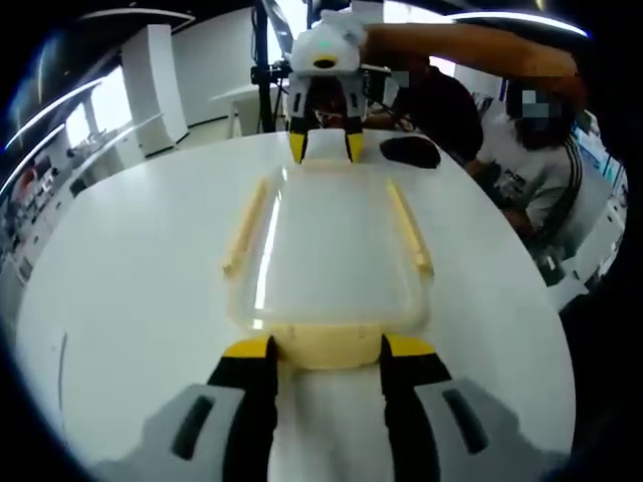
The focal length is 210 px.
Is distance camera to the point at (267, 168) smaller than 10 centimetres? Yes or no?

No.

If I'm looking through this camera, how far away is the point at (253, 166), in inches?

10.8 inches from the camera.

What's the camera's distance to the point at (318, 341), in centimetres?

It's 10.8 centimetres away.

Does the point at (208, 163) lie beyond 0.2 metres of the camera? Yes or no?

Yes.

